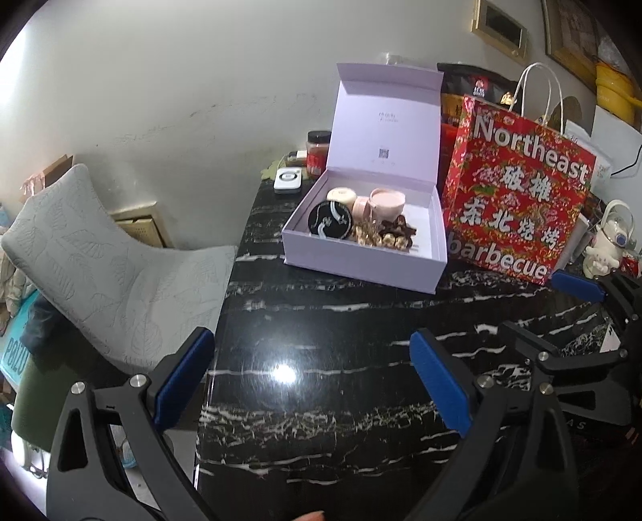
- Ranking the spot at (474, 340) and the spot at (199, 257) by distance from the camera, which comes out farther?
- Between the spot at (474, 340) and the spot at (199, 257), the object deeper in the scene is the spot at (199, 257).
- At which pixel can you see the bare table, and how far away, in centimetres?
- I'd need a view that shows the bare table, and this one doesn't.
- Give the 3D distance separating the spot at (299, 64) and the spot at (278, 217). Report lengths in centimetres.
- The spot at (299, 64) and the spot at (278, 217) are 41.8cm apart.
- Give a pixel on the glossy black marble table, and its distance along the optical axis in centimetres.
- (321, 321), 29.1cm
